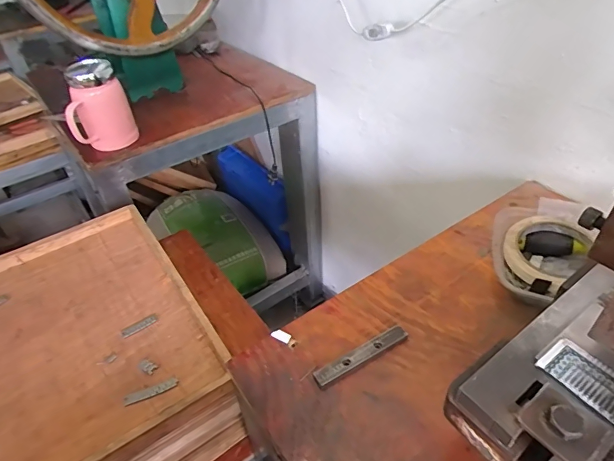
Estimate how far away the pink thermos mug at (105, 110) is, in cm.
73.6
